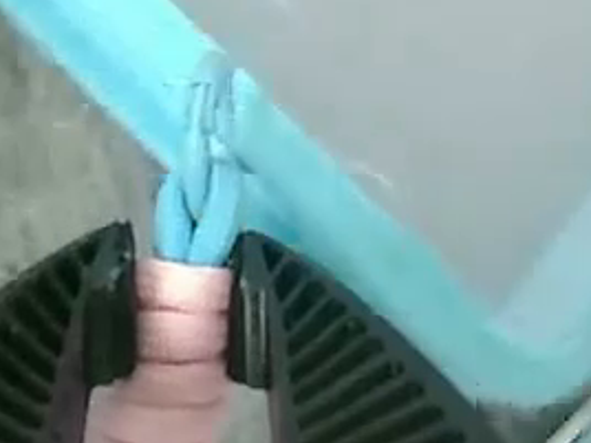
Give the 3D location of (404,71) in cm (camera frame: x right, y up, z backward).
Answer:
(2.3, 3.2, -20.9)

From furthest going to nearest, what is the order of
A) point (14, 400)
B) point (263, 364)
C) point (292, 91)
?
point (292, 91), point (263, 364), point (14, 400)

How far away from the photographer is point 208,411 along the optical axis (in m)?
0.137

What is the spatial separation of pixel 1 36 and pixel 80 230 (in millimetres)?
45

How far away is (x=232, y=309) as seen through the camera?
0.430 feet

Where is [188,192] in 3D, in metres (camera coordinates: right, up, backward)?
(-0.015, 0.004, -0.142)

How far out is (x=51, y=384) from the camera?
0.342 feet

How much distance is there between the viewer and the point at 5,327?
0.360 ft

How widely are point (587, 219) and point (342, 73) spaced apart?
0.203 ft

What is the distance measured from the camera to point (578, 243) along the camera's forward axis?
21.8 centimetres

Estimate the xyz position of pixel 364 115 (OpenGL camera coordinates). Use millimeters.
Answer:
(15, 22, -207)

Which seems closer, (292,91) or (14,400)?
(14,400)

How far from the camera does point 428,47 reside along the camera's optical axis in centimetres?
21.1

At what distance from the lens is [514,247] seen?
21.4 cm

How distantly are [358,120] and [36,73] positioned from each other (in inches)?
2.76

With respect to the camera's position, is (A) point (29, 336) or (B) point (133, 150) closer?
(A) point (29, 336)

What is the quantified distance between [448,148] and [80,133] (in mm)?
79

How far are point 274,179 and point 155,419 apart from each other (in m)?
0.042

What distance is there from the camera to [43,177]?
0.212 meters

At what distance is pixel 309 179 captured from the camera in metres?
0.160

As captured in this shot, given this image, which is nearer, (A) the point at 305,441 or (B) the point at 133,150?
(A) the point at 305,441

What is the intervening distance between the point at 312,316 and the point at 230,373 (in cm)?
2.0

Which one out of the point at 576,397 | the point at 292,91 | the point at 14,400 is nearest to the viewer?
the point at 14,400
